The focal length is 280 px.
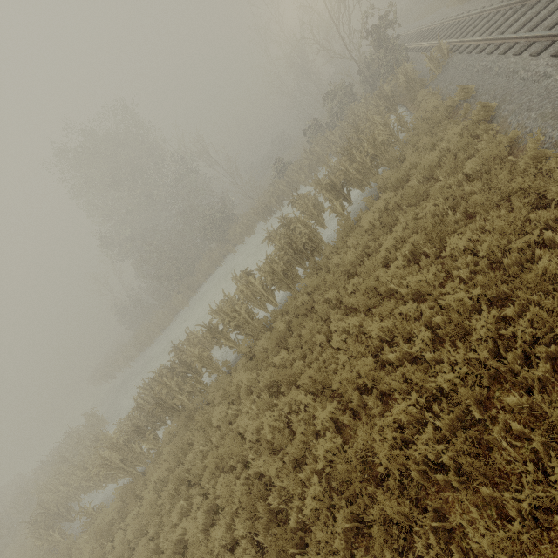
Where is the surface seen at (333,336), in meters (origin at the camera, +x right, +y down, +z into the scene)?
(1.40, 1.49, 7.16)

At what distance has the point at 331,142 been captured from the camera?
806 inches

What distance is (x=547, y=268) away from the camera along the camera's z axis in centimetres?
440

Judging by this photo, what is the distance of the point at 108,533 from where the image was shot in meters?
9.58

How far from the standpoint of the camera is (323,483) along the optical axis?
4.85 meters

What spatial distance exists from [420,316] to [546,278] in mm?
2126

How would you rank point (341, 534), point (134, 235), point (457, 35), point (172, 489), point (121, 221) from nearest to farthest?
point (341, 534)
point (172, 489)
point (457, 35)
point (134, 235)
point (121, 221)

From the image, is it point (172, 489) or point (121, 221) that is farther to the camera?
point (121, 221)

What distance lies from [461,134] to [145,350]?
32272mm

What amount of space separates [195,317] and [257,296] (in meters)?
12.8

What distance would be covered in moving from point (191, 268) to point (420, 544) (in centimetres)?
3126

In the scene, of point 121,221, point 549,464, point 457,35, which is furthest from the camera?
point 121,221

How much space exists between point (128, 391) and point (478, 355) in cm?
2604

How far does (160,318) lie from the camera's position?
28.2m

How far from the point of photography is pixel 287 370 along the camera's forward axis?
726 cm

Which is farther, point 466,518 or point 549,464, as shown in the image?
point 466,518

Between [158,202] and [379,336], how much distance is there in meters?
29.9

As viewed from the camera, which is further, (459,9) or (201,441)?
(459,9)

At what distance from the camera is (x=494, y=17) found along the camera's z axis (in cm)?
1210

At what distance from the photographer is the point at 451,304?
16.4ft

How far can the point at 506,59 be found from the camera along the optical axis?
885cm

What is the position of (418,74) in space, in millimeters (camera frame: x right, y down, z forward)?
(8166, -11931, 16281)

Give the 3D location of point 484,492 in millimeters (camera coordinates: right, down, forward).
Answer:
(2442, 2535, 3318)
